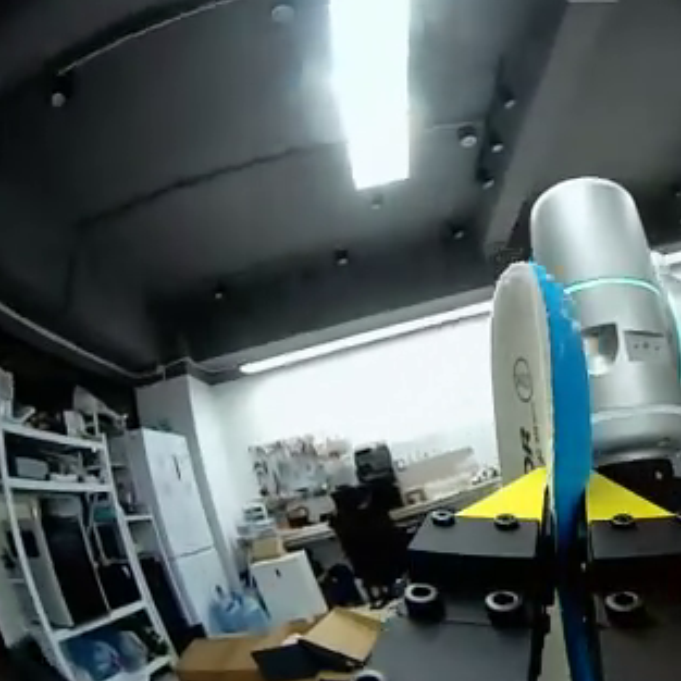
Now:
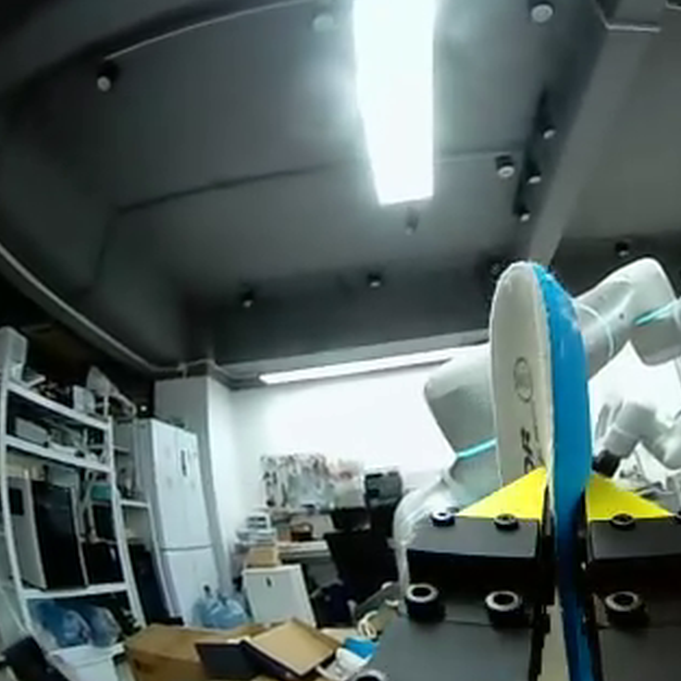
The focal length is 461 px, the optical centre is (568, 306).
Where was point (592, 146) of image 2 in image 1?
[555, 113]
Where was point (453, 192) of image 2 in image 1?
[418, 166]
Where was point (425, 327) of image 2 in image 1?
[396, 299]
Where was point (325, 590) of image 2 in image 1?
[331, 572]
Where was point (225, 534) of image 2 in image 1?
[225, 530]
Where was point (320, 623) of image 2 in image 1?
[333, 607]
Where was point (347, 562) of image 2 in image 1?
[352, 542]
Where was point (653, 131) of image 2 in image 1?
[611, 93]
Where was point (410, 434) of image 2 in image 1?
[391, 404]
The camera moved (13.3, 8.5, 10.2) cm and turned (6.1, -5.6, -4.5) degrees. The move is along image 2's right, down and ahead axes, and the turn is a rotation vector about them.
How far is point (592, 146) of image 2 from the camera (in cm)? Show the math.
Same point in image 1: (555, 113)
Lens distortion: too large to triangulate
Estimated depth ~ 304.2 cm
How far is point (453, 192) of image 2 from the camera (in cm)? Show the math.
Same point in image 1: (418, 166)
Lens distortion: too large to triangulate
Estimated depth ~ 364.8 cm
